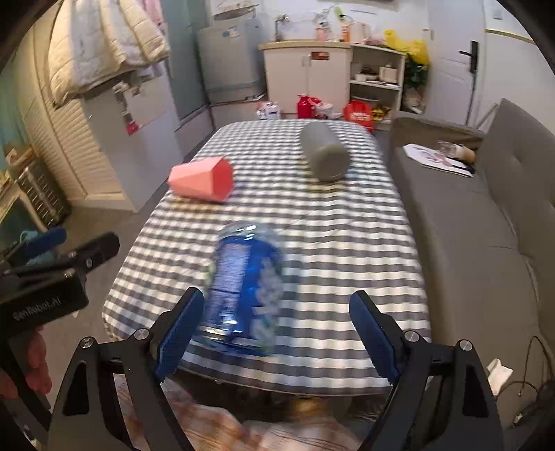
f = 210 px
**Question:** Report the depth value at the blue-labelled plastic bottle at column 242, row 284. [centimetres] No need to be exact. Reply in plain English.
**Answer:** 16 cm or so.

**Question:** Determine whether pixel column 325, row 306 is positioned at a distance of less than 10 cm from the camera. Return a boolean.
**Answer:** false

**Question:** How far does the camera sit from pixel column 164, row 78 (centimetres)? No need to be exact. Reply in plain English.
**Answer:** Around 110 cm.

**Question:** Estimate the distance from the camera to pixel column 271, row 156. [centimetres] No need to be exact. Reply in plain English.
**Answer:** Close to 40 cm.

**Question:** Straight-line distance, pixel column 335, row 68 to pixel column 271, row 156 (centimetres)? No need to be exact. Reply in plain English.
**Answer:** They're about 163 cm apart.

